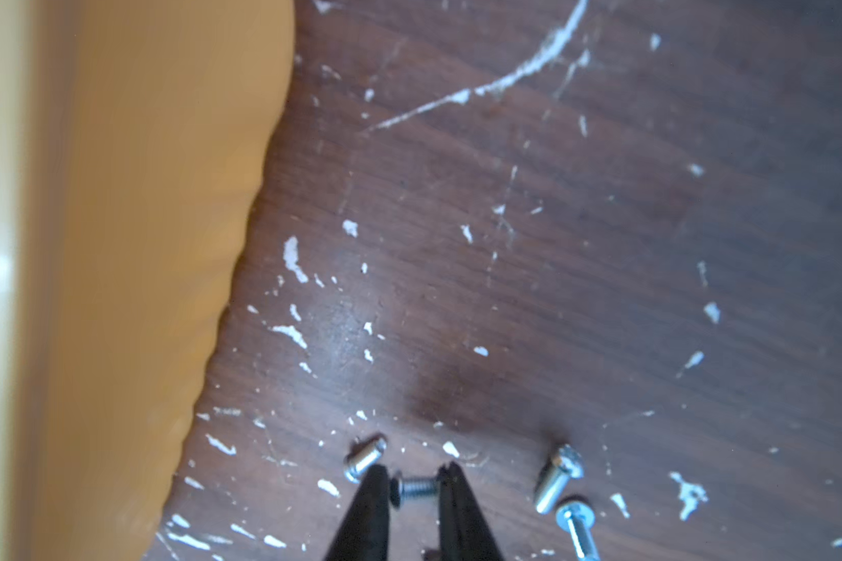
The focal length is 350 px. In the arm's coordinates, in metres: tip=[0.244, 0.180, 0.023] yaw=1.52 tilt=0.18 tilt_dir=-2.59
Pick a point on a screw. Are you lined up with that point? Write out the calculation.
Screw: at (577, 518)
Going straight down, the gripper lands at: (415, 442)
Offset right in the image ≈ 0.053 m
Offset up in the image ≈ -0.020 m
Image right, in the arm's axes = (cos(yaw), sin(yaw)) = (cos(1.52), sin(1.52)) = (0.051, 0.999)
Image up, in the arm's axes = (-sin(yaw), cos(yaw)) = (-0.999, 0.051)
Move = offset right × image right + offset up × image up = 0.053 × (0.051, 0.999) + (-0.020) × (-0.999, 0.051) = (0.023, 0.052) m
New position = tip + move = (0.244, 0.180) + (0.023, 0.052) = (0.267, 0.232) m
Distance to move = √(0.023² + 0.052²) = 0.057 m
Lined up (within 0.02 m)? 0.057 ≥ 0.02, so no
